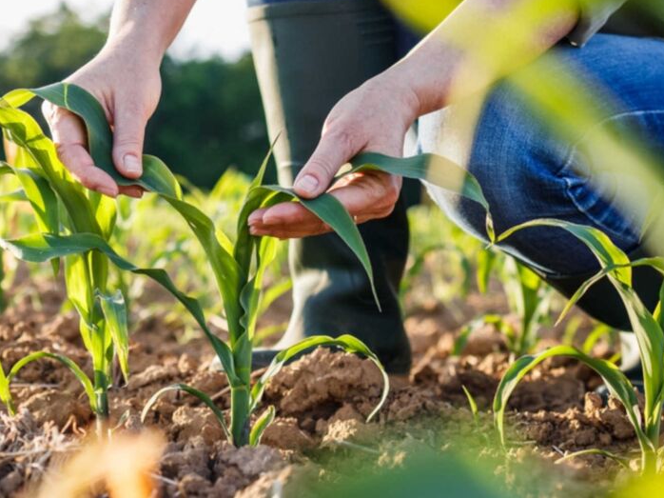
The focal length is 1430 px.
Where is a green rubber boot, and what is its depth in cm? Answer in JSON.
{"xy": [298, 117], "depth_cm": 150.1}
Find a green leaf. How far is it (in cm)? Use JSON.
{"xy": [99, 244], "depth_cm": 108.9}
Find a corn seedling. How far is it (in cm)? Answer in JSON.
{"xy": [224, 255], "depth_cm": 108.0}
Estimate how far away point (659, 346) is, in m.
1.056
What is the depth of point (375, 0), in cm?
150.7
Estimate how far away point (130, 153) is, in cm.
107.7
